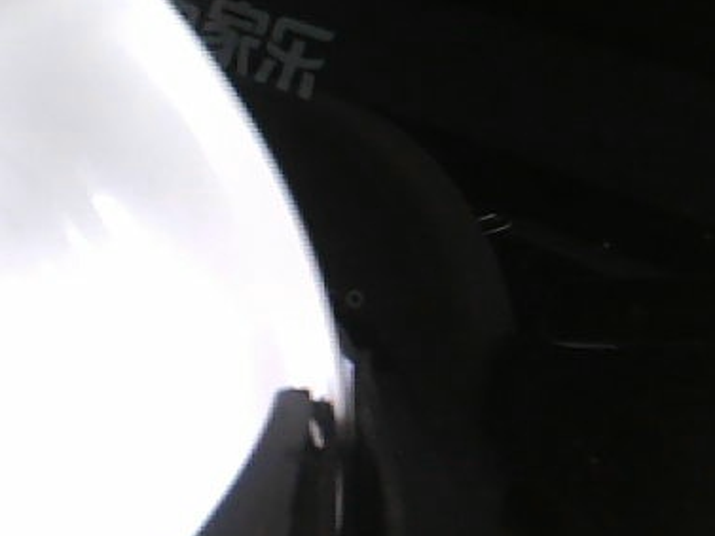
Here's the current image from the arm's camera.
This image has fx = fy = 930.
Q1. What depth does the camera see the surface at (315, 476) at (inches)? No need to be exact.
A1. 4 in

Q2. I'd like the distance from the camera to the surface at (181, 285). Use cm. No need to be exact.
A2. 15 cm

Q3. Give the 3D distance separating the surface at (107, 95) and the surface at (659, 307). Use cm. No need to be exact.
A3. 10 cm

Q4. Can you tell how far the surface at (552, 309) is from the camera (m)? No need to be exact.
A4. 0.18 m

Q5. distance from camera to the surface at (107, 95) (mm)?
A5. 143 mm

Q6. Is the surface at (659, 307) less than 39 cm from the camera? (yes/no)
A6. yes

